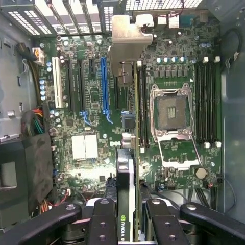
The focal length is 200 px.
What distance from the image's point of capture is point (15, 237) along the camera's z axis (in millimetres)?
72

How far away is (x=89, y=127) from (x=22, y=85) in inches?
4.97

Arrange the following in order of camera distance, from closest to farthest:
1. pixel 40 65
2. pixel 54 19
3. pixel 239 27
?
pixel 54 19 < pixel 239 27 < pixel 40 65

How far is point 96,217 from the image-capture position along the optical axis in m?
0.09

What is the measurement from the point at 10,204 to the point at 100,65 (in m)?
0.25

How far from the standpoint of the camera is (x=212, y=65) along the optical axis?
354mm

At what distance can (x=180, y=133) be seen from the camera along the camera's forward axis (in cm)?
36.1

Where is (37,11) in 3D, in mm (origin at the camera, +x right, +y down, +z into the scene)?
(-110, -143, 256)

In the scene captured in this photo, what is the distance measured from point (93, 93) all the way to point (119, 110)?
0.06 metres

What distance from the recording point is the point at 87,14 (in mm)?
275

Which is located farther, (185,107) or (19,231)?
(185,107)

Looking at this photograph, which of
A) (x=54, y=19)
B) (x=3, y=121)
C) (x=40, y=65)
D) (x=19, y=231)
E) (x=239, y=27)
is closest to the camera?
(x=19, y=231)

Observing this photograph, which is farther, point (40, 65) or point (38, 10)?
point (40, 65)

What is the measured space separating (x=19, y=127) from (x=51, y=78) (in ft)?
0.36

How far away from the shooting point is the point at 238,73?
0.32 meters

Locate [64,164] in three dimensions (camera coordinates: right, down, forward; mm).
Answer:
(-105, 77, 361)

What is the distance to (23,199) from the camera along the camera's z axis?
242 mm

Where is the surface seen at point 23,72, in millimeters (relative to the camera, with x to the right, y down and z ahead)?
(-153, -78, 306)

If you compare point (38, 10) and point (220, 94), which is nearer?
point (38, 10)

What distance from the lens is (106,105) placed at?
1.161 ft

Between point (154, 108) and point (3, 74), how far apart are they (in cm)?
23.7

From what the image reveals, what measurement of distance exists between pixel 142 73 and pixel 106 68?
0.207ft

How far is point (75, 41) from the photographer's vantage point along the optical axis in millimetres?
347
